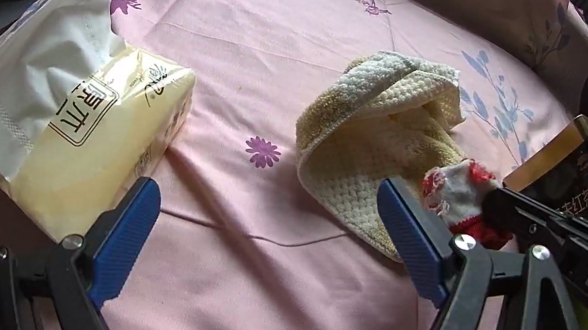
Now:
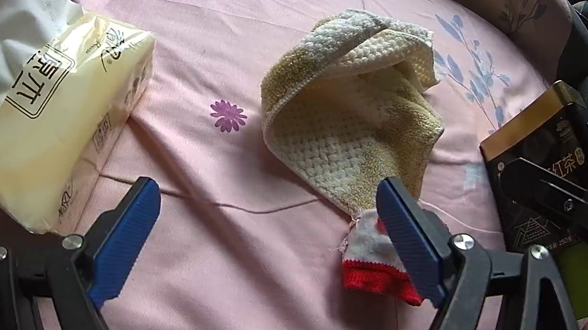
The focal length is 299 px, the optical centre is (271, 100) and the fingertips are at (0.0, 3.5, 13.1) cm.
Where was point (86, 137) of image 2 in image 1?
[128, 167]
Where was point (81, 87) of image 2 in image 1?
[124, 120]
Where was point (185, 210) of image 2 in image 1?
[217, 240]
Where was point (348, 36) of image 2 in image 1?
[380, 77]
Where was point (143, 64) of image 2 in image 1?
[184, 99]
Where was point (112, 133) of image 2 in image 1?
[151, 163]
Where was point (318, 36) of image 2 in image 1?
[351, 77]
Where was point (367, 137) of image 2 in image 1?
[395, 175]
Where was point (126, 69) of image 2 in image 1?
[168, 104]
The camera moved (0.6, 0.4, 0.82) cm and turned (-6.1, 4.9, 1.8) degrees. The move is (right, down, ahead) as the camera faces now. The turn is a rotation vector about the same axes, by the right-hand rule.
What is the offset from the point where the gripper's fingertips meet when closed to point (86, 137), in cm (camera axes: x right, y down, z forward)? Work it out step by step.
Same point in image 1: (128, 167)
Lens distortion: too large to triangulate
Depth by eye ≈ 11.4 cm
Right of the camera ≈ -8.3 cm
Down from the camera ≈ 1.7 cm
Offset = (right, down, depth) - fingertips = (-8.3, 1.7, 11.4) - (0.0, 3.5, 13.1) = (-8.3, -1.8, -1.7) cm
Between the fingers? no
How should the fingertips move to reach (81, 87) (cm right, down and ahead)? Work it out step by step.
Same point in image 1: (124, 120)
Lens distortion: too large to triangulate
Depth by eye ≈ 11.5 cm
Right of the camera ≈ -8.6 cm
Down from the camera ≈ -0.6 cm
Offset = (right, down, depth) - fingertips = (-8.6, -0.6, 11.5) - (0.0, 3.5, 13.1) = (-8.6, -4.1, -1.6) cm
Between the fingers? no
